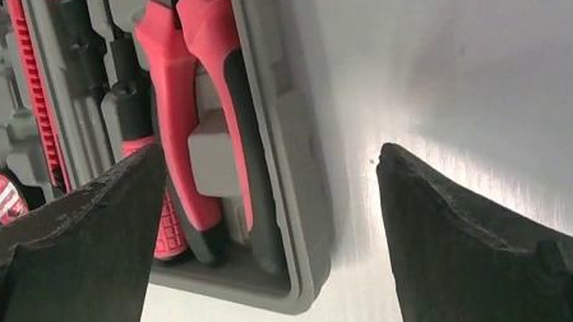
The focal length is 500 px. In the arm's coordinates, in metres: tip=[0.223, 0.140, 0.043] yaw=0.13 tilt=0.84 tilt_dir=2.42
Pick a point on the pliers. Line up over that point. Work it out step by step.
Pliers: at (190, 64)
Going straight down, the gripper lands at: (328, 120)
Gap right in the image ≈ -0.050 m
Gap up in the image ≈ 0.017 m
Image right, in the arm's axes = (cos(yaw), sin(yaw)) = (cos(0.13), sin(0.13)) = (0.992, 0.130)
Image up, in the arm's axes = (-sin(yaw), cos(yaw)) = (-0.130, 0.992)
Move = gap right × image right + gap up × image up = -0.050 × (0.992, 0.130) + 0.017 × (-0.130, 0.992) = (-0.052, 0.010) m
New position = tip + move = (0.223, 0.140) + (-0.052, 0.010) = (0.171, 0.150) m
Length of the move = √((-0.052)² + 0.010²) = 0.053 m
Lined up to begin with (within 0.02 m)? 0.053 ≥ 0.02, so no
